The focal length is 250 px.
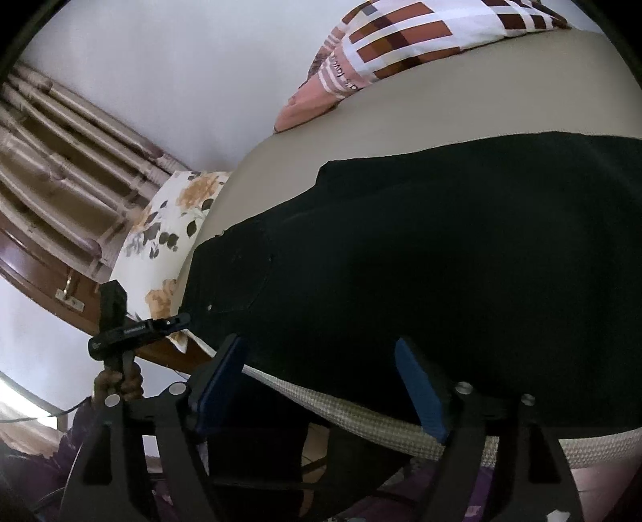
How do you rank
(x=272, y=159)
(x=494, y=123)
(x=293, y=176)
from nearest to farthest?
(x=494, y=123)
(x=293, y=176)
(x=272, y=159)

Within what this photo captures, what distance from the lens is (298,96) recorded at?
41.7 centimetres

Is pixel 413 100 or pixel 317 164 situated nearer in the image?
pixel 413 100

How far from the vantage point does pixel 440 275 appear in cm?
13.1

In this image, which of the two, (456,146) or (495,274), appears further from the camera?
(456,146)

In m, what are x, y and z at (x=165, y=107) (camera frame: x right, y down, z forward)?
(-0.620, -0.667, 0.674)

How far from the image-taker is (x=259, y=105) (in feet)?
2.15

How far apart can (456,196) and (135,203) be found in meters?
1.19

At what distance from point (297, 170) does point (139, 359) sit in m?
1.19

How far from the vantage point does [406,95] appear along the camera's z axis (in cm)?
25.3

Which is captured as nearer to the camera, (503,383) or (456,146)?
(503,383)

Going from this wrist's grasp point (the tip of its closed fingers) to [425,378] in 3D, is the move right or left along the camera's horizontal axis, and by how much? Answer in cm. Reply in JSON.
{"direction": "right", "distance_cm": 3.8}

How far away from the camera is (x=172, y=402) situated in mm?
60

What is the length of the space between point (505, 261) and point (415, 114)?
0.21 meters

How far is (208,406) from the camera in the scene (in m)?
0.07

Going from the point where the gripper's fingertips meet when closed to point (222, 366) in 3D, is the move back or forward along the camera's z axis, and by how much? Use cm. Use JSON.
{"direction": "back", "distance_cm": 4.2}

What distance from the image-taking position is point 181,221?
69.9 centimetres

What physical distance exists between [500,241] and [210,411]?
0.16m

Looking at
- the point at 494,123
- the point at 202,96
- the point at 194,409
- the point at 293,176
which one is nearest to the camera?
the point at 194,409

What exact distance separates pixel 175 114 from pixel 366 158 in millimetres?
955

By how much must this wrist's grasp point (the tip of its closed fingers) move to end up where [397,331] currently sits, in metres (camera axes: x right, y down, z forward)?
(0.045, -0.002, 0.005)

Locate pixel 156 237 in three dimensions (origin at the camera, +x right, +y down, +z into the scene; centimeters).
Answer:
(-54.8, -11.7, 68.9)

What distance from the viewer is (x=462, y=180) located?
0.474 ft

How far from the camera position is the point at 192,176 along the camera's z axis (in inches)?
31.13

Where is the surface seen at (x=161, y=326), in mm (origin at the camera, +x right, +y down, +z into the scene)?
(-220, 76, 283)

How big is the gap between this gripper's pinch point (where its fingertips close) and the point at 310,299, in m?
0.07

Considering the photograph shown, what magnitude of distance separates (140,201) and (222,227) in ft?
2.41
